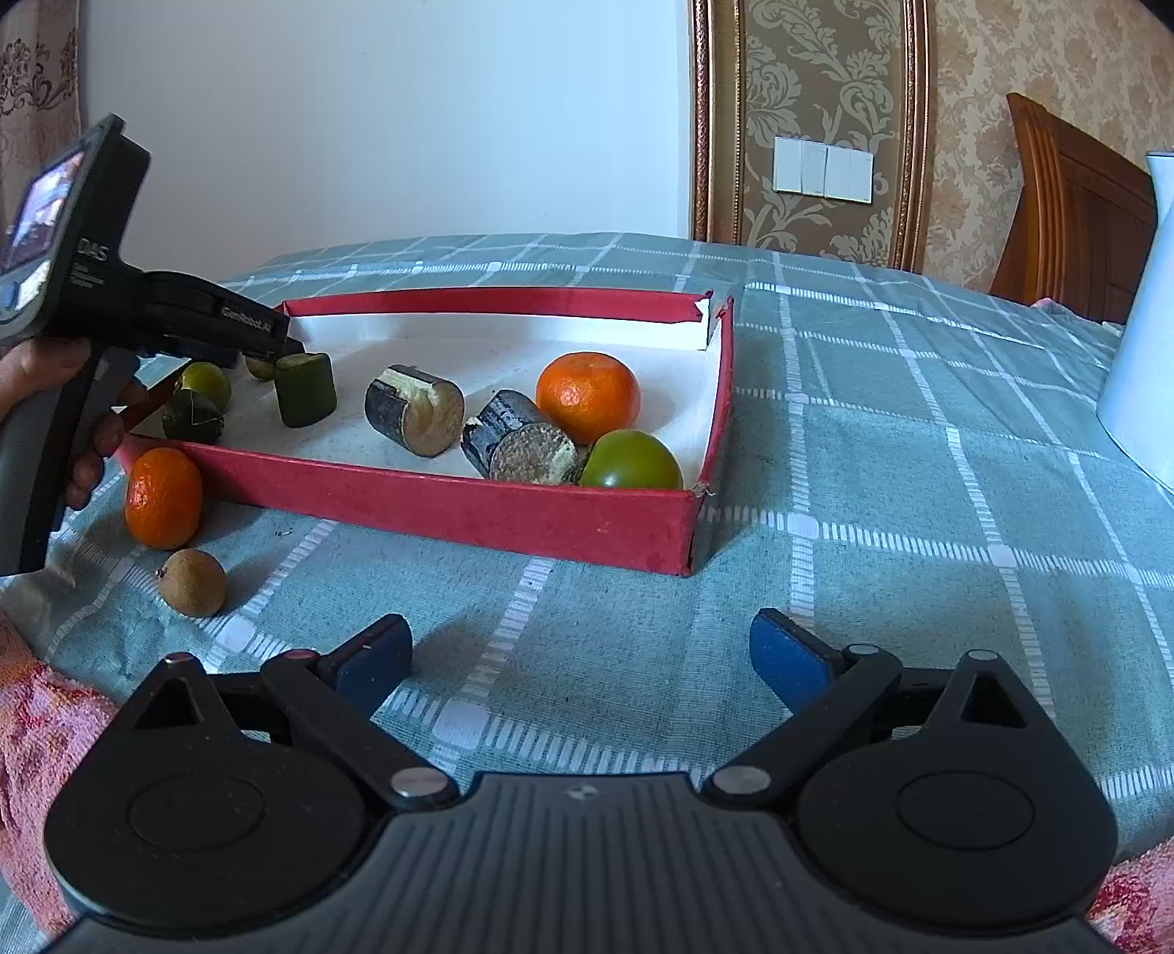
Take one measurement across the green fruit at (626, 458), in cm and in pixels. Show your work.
Physical size ≈ 2.9 cm
Endpoints: (587, 457), (676, 460)
Size in pixels = sqrt((676 - 587)^2 + (460 - 457)^2) = 89 px
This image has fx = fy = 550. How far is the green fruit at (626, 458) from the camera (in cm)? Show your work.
Depth = focal length * physical size / size in pixels = 550 * 2.9 / 89 = 17.9 cm
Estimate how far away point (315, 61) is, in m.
0.644
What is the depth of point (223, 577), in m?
0.164
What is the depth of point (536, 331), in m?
0.327
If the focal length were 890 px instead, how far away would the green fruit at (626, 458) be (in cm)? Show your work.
Depth = focal length * physical size / size in pixels = 890 * 2.9 / 89 = 29.0 cm
